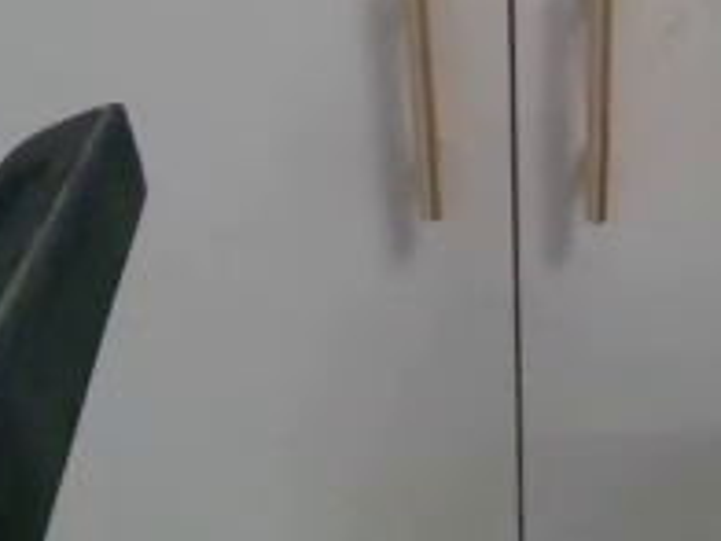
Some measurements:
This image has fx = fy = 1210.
Question: The cabinet doors at pixel 491,215: less than 31 cm from camera? (Y/N)
Answer: N

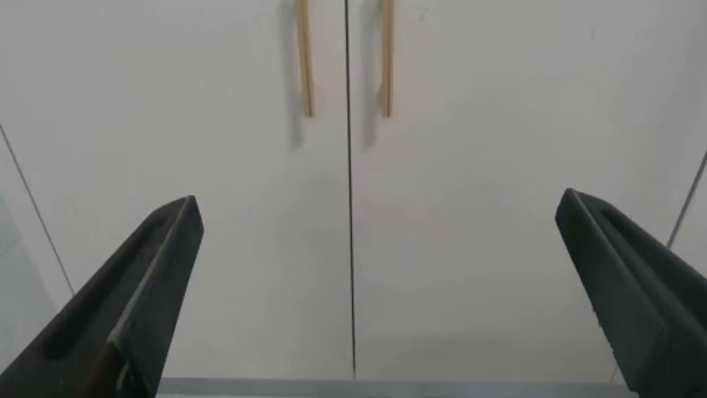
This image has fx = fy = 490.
Question: The double cabinet doors at pixel 348,151: less than 40 cm from camera? (Y/N)
Answer: N

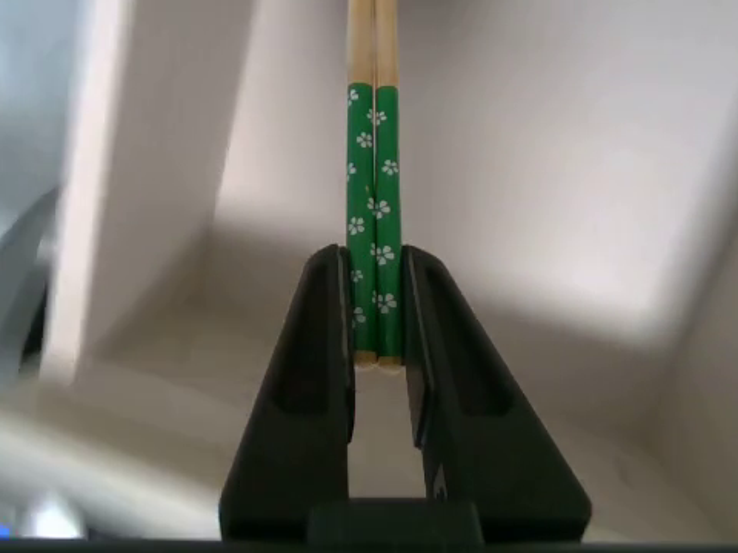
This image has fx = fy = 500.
Question: The chopsticks at pixel 365,139: less than 30 cm from camera? (Y/N)
Answer: Y

